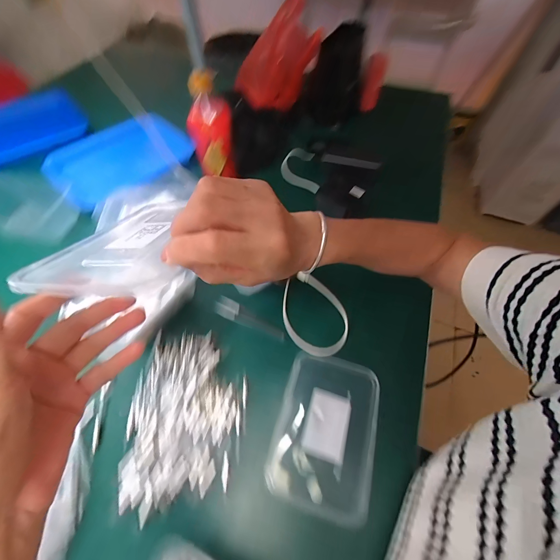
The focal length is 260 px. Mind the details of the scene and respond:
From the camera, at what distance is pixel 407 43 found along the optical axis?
5.318ft

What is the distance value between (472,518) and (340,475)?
13.7 cm

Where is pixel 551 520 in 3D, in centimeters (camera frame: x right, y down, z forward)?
(18.1, 16.1, 17.7)

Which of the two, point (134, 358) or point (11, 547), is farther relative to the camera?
point (134, 358)

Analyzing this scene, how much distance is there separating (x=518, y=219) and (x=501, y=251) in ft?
5.93

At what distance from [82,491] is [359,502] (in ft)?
1.04

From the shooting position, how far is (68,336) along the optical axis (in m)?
0.19

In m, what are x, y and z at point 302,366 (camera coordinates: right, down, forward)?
(0.033, 0.126, 0.385)

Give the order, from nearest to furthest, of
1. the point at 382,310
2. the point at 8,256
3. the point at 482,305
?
the point at 482,305, the point at 382,310, the point at 8,256

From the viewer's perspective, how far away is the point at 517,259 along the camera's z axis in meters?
0.26

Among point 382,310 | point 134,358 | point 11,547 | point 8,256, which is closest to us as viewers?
point 11,547

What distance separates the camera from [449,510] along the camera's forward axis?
0.749ft

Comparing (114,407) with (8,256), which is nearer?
(114,407)

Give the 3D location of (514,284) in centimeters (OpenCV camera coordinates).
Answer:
(22.0, 0.4, 24.9)

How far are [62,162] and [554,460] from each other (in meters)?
0.90

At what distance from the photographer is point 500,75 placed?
162.0 centimetres

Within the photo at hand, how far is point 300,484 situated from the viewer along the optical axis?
31.1cm

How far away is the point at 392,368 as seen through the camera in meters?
0.44

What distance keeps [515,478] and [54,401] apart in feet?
1.12

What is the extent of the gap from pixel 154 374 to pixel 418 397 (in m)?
0.40

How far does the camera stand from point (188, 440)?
1.074 feet

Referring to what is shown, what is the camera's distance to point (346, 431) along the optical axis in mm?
340

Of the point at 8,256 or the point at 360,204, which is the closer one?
the point at 360,204
